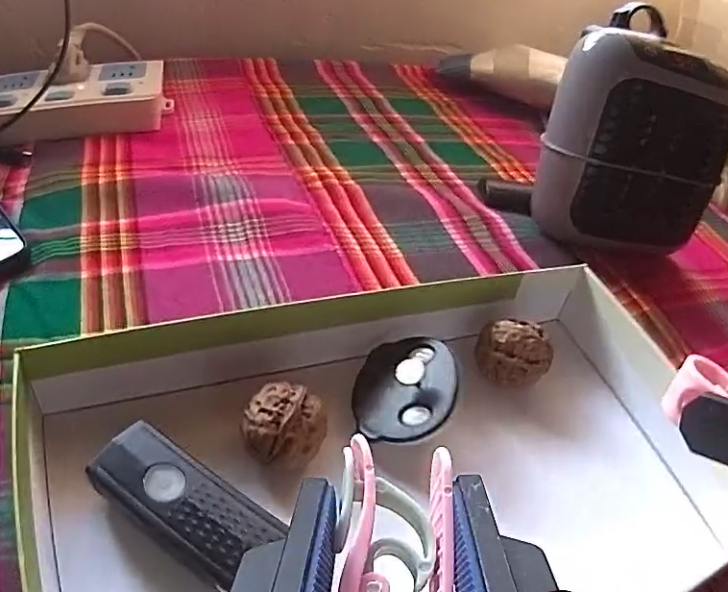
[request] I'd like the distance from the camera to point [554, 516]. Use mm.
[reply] 200 mm
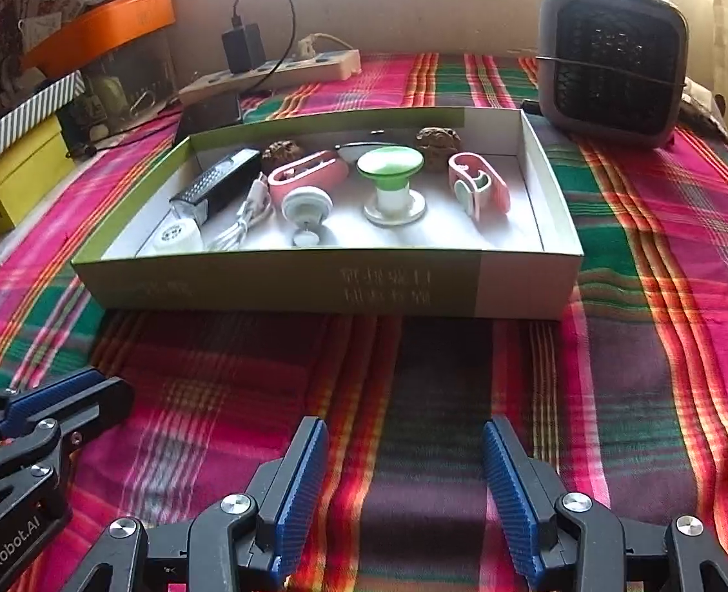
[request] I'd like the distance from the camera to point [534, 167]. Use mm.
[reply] 195 mm
